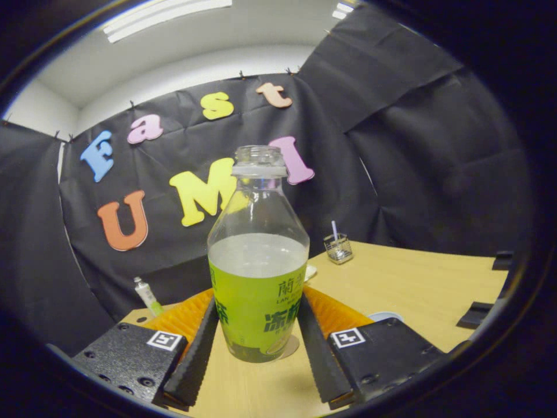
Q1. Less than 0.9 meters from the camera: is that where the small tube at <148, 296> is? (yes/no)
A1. Yes

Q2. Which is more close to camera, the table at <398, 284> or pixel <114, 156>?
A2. The table at <398, 284>

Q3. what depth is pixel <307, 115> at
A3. 0.963 meters

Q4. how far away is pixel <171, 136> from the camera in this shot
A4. 0.773 meters

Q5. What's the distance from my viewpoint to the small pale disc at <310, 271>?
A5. 0.593 meters

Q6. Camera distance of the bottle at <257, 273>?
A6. 0.089 meters

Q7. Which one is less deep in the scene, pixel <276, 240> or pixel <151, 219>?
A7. Pixel <276, 240>

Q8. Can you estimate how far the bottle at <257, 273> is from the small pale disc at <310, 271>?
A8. 0.557 meters

